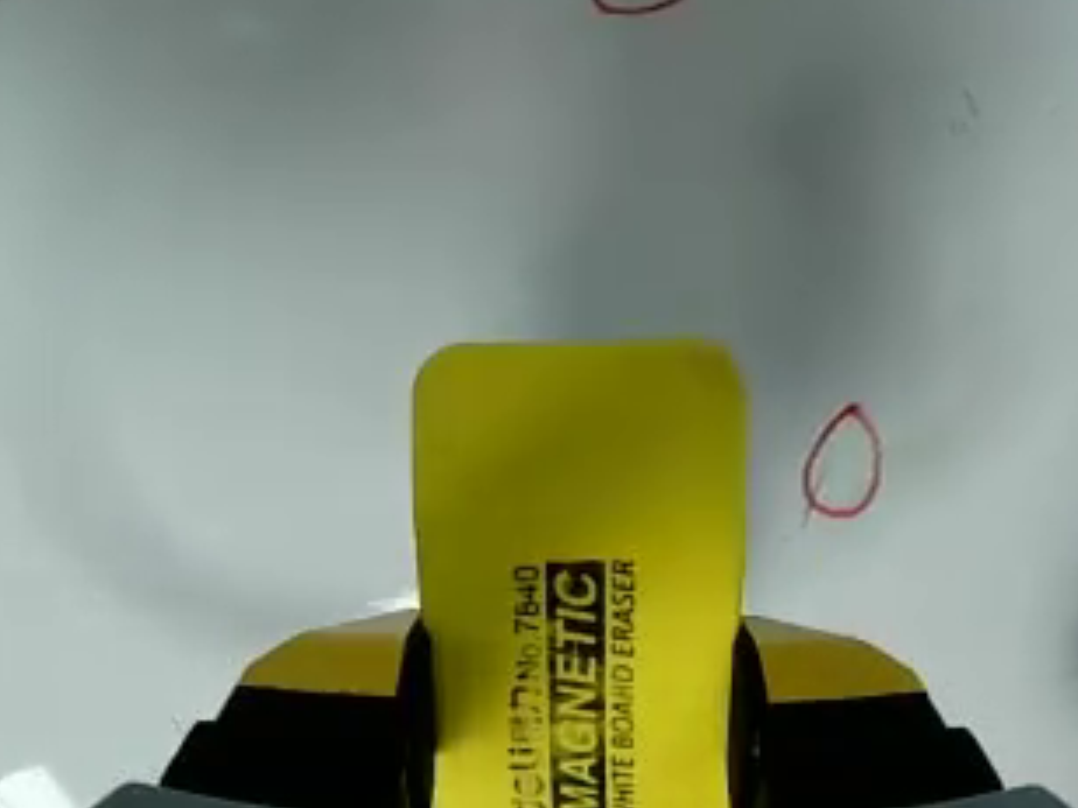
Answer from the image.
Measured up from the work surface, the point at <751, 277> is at 0mm.
